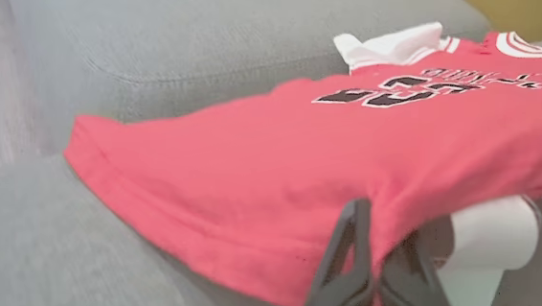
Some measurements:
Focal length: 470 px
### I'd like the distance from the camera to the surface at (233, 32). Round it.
20 inches

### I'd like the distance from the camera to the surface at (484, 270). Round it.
4 inches

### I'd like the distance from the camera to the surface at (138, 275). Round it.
8 inches

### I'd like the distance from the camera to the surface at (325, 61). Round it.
20 inches

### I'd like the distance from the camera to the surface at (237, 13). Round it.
21 inches

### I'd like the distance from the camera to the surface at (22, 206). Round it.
10 inches

